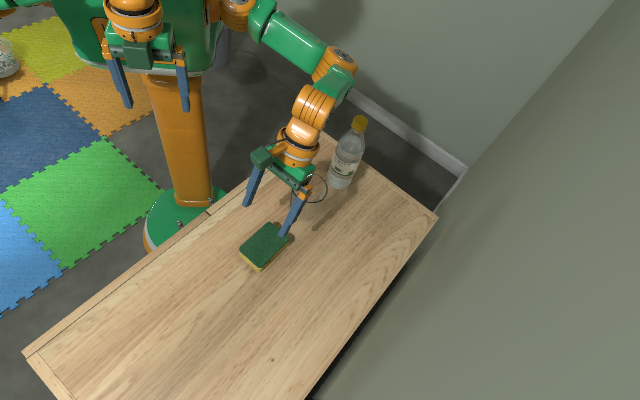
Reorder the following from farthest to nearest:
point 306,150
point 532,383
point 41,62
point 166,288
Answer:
point 41,62 → point 166,288 → point 306,150 → point 532,383

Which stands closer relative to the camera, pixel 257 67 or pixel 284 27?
pixel 284 27

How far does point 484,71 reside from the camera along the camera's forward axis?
5.524ft

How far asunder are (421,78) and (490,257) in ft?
5.883

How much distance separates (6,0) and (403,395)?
58.4 centimetres

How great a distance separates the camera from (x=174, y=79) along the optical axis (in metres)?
0.964

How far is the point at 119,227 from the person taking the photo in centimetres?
158.2

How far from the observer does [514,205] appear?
36.3cm

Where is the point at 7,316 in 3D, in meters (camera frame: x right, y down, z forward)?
(-1.150, 0.429, 1.332)

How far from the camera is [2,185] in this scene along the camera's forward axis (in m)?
1.588

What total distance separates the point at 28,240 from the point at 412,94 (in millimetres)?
1935

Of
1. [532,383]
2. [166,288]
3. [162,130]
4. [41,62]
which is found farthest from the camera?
[41,62]

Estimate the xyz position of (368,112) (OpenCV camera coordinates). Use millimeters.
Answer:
(304, -548, 2269)

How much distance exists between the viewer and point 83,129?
1.820m

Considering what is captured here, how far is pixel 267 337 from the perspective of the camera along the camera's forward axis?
27.51 inches

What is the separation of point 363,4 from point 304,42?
56.01 inches

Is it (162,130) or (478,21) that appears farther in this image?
(478,21)

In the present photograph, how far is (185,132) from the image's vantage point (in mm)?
1129

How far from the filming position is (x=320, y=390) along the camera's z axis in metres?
0.733

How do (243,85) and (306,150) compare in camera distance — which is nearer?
(306,150)

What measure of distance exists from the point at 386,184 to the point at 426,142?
128.0 cm

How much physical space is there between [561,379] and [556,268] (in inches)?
2.99

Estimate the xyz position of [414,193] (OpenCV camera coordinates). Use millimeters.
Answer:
(522, -36, 2001)
